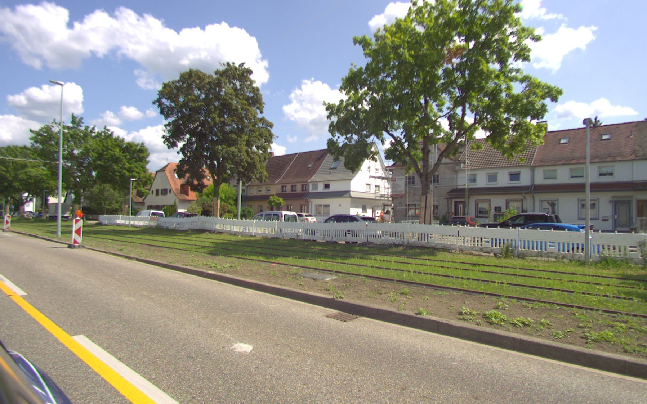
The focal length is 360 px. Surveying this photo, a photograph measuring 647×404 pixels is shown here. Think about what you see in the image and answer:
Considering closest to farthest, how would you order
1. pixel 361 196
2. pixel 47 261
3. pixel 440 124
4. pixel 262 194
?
pixel 47 261 < pixel 440 124 < pixel 361 196 < pixel 262 194

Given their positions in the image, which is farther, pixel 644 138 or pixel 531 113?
pixel 644 138

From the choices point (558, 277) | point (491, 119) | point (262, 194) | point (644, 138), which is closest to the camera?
point (558, 277)

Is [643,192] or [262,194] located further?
[262,194]

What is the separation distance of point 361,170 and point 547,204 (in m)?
17.9

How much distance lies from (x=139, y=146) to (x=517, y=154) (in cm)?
3753

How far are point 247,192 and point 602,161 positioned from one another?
41803 mm

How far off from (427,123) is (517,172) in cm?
1852

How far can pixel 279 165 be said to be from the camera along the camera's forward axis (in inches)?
2122

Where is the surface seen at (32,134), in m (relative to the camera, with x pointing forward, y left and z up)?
(46.40, 37.26, 8.46)

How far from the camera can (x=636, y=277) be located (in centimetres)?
917

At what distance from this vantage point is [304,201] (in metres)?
44.7

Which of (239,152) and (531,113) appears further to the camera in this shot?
(239,152)

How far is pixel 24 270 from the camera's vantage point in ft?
29.2

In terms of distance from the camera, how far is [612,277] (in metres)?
9.18

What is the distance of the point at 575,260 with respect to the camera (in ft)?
40.4

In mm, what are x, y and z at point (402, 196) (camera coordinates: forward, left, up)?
(35186, -7756, 511)

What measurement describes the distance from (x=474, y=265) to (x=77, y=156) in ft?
198

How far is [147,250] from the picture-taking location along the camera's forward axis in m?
14.9

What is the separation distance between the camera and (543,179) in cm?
2847

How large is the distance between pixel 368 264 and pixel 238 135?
59.7ft

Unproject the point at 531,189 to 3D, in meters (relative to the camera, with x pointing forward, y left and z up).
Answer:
(28.50, -16.62, 0.93)

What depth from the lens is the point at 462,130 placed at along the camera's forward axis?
15.6m
